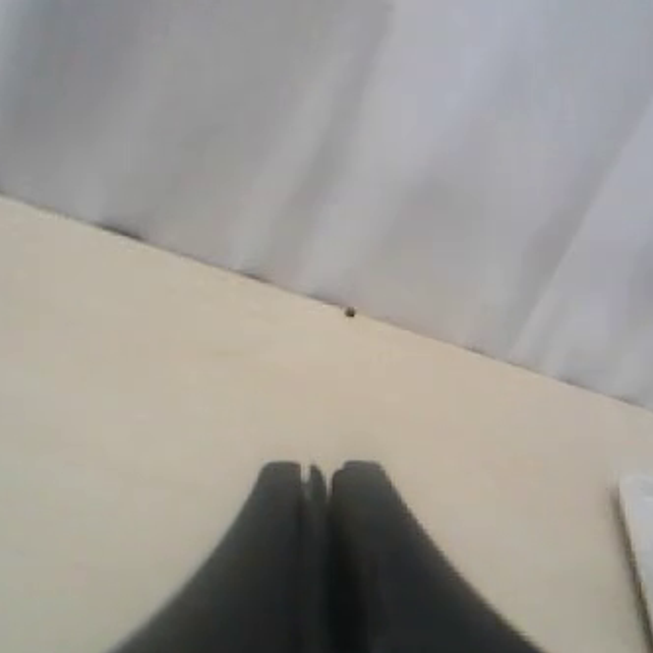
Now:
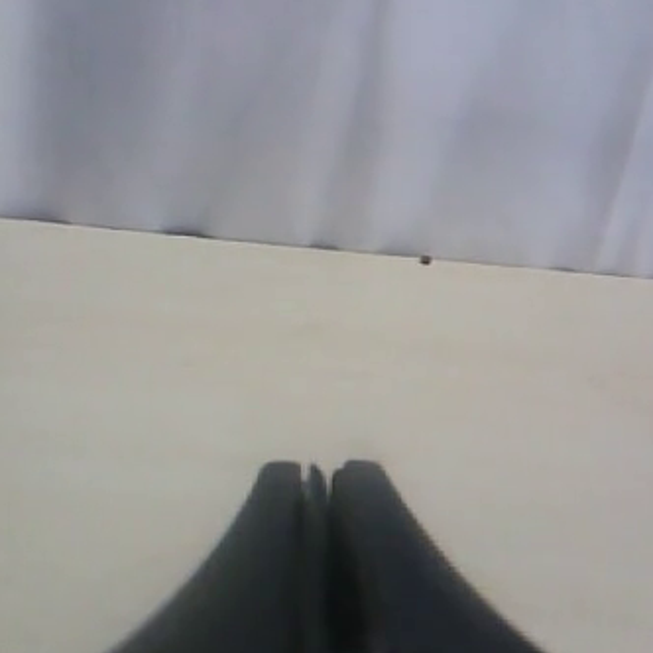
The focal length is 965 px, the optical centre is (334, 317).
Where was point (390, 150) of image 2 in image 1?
[342, 201]
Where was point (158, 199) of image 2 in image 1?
[103, 194]
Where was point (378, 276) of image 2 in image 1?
[303, 319]
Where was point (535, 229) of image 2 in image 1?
[461, 308]
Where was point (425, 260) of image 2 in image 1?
[350, 312]
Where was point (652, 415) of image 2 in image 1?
[536, 511]
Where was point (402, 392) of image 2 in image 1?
[307, 438]
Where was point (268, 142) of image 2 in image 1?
[226, 165]
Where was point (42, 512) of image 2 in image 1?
out of view
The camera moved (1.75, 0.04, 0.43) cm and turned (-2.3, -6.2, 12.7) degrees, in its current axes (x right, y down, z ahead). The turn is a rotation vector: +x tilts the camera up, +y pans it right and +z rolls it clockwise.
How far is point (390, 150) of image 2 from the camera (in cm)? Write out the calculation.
Match in image 1: (342, 201)
Lens distortion: small
With the camera's turn undone = (342, 201) rotated by (2.3, 6.2, -12.7) degrees = (416, 151)
Parallax in x = 416 - 390 = 26 px
Pixels from centre = 416 - 334 = 82 px
Depth = (focal length * move right - pixels from centre * move ahead) / parallax = (965 * 1.75 - 82 * 0.43) / 26 = (1688.75 - 35.26) / 26 = 1653.49 / 26 = 63.6 cm
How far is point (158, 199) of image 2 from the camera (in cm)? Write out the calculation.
Match in image 1: (103, 194)
Lens distortion: small
With the camera's turn undone = (103, 194) rotated by (2.3, 6.2, -12.7) degrees = (184, 199)
Parallax in x = 184 - 158 = 26 px
Pixels from centre = 184 - 334 = -150 px
Depth = (focal length * move right - pixels from centre * move ahead) / parallax = (965 * 1.75 - (-150) * 0.43) / 26 = (1688.75 - (-64.5)) / 26 = 1753.25 / 26 = 67.4 cm
